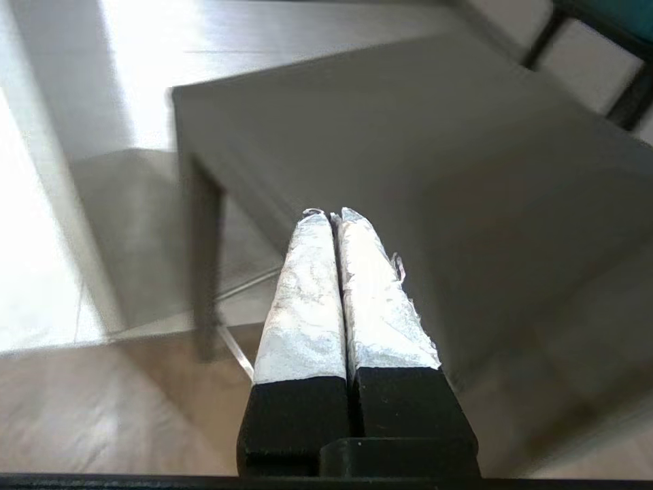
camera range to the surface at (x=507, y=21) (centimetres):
192.3
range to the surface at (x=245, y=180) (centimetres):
33.5
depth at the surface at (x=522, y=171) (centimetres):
38.9
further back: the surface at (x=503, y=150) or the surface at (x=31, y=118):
surface at (x=31, y=118)
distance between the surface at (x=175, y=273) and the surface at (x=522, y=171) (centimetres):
77.4
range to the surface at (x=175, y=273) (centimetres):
96.4
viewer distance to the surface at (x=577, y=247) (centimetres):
33.2
